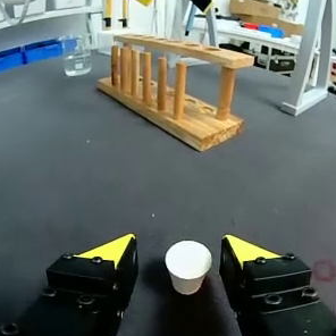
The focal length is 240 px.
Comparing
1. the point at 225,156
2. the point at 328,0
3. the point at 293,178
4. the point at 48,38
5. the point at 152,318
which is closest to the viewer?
the point at 152,318

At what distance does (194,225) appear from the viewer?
0.154m

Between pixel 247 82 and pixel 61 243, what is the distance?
0.414 metres

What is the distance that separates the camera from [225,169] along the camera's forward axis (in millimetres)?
201

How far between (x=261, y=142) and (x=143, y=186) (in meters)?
0.135

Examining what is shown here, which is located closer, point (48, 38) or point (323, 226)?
point (323, 226)

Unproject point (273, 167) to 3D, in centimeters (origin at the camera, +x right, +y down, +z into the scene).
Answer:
(9.5, 0.0, 20.2)

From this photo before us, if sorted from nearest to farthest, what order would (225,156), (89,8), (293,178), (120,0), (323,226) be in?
(323,226), (293,178), (225,156), (89,8), (120,0)

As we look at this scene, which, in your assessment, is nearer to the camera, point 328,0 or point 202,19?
point 328,0

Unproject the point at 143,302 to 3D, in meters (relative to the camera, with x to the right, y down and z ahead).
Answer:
(-0.013, 0.070, 0.111)

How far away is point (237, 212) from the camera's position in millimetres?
161

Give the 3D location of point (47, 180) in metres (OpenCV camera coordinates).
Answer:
(-0.102, 0.012, 0.185)

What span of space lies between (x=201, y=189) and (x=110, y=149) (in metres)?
0.097

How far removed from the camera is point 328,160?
21.1cm

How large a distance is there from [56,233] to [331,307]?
17.7 centimetres

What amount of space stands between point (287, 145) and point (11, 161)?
0.943 ft

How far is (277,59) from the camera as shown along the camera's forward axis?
2907mm

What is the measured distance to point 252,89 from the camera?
1.247 feet

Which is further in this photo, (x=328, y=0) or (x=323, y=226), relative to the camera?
(x=328, y=0)

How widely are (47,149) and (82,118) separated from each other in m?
0.072

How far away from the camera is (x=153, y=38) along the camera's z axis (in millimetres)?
283

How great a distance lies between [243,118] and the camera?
28.3cm

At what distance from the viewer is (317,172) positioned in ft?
0.641
